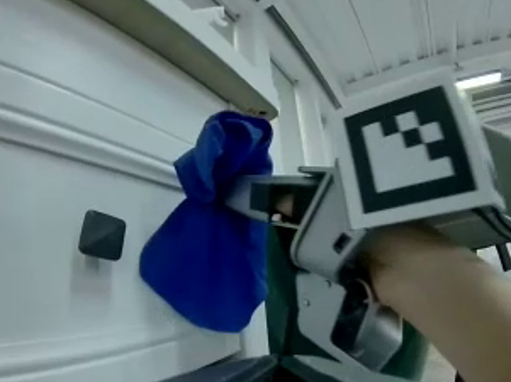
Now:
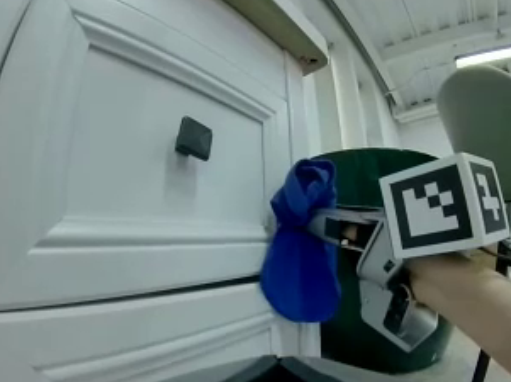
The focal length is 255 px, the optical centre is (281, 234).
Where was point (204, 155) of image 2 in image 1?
[115, 254]
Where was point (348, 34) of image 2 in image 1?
[313, 72]
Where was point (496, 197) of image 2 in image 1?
moved
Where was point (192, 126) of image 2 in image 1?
[99, 221]
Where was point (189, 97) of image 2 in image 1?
[102, 179]
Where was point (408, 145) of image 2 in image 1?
hidden
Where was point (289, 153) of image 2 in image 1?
hidden
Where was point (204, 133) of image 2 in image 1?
[115, 227]
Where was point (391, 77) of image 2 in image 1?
hidden
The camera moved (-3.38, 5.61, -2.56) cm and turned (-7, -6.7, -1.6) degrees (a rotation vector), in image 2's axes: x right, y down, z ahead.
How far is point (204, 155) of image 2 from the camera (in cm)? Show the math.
Same point in image 1: (115, 254)
Lens distortion: too large to triangulate
Depth by eye ≈ 19.9 cm
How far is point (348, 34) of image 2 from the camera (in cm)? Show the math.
Same point in image 1: (313, 72)
Lens distortion: too large to triangulate
Depth by eye ≈ 250.4 cm
